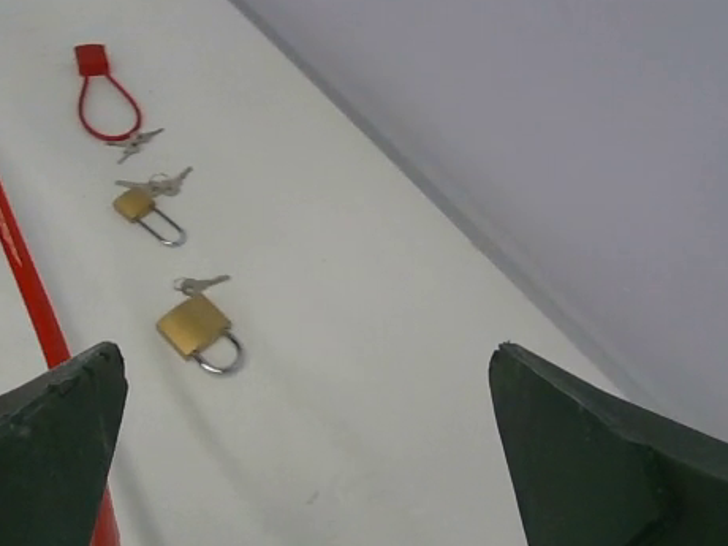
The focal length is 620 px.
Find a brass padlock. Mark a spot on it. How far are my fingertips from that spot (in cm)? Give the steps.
Where the fingertips would meet: pixel (309, 357), depth ~ 14.9 cm
Brass padlock: pixel (135, 201), depth ~ 57.0 cm
Forward = object depth - fingertip depth = 57.0 - 14.9 = 42.1 cm
Right of the fingertips ~ -16.6 cm
Down from the fingertips ~ -9.4 cm
Distance = sqrt(forward**2 + right**2 + down**2) = sqrt(42.1**2 + (-16.6)**2 + (-9.4)**2) = 46.2 cm
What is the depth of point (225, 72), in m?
0.718
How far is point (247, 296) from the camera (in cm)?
54.2
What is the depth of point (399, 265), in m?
0.591
